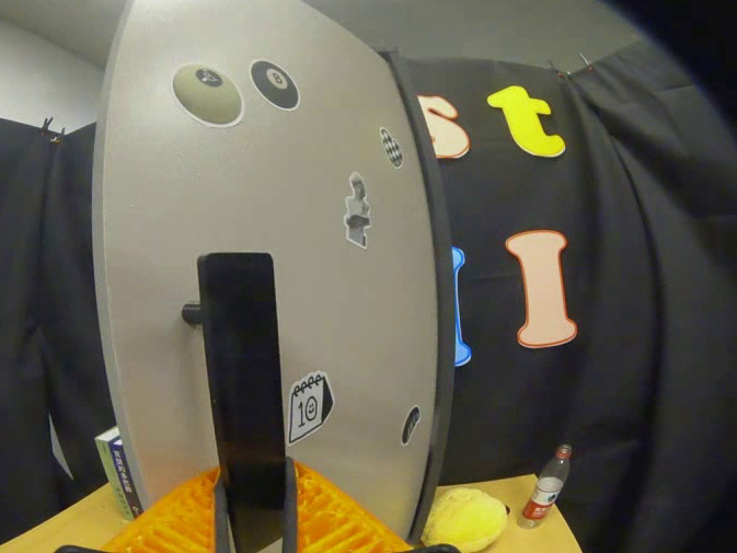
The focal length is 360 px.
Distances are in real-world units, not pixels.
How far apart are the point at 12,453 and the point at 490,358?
1339 mm

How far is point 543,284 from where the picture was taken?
0.816 meters

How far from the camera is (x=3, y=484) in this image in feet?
1.379

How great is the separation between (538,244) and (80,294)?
1.239 meters

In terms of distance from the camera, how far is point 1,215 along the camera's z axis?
66.2 centimetres

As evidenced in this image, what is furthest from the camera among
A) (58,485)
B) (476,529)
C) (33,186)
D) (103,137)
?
(33,186)

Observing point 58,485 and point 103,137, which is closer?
point 103,137

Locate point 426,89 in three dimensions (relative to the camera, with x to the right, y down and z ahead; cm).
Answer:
(20.1, -58.8, 86.1)

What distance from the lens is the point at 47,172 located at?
0.843 metres

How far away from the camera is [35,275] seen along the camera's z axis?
762 millimetres

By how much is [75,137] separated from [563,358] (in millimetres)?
1673

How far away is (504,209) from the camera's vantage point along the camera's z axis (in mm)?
833

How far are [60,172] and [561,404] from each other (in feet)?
5.584

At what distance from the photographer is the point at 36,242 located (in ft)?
2.567

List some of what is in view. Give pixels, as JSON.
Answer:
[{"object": "door", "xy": [264, 244]}]

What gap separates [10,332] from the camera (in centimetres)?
62.8

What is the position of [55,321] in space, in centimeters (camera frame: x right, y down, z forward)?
(-90.9, 12.4, 75.6)

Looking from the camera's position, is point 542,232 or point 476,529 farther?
point 542,232
